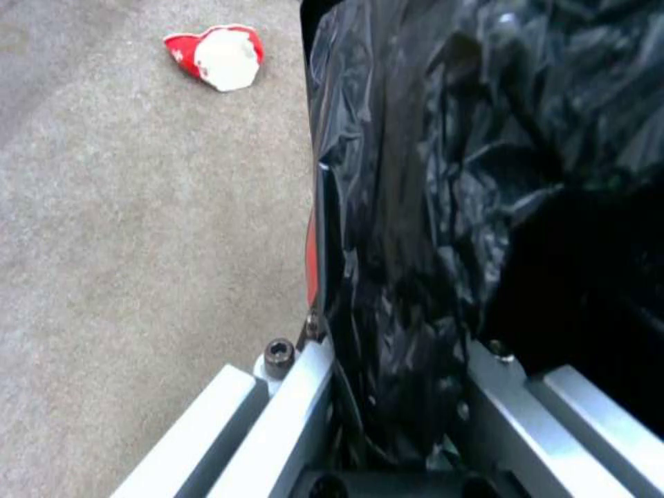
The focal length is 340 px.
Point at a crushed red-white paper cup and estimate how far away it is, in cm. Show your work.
Location: (222, 56)
Edge pixels: (180, 66), (263, 50)
Span in pixels = sqrt((263 - 180)^2 + (66 - 50)^2) = 85 px
Real span ≈ 14.1 cm
Distance from the camera = focal length * real span / span in pixels = 340 * 14.1 / 85 = 56.4 cm
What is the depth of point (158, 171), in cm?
48.6
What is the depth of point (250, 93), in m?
0.599
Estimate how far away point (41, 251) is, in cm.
39.8
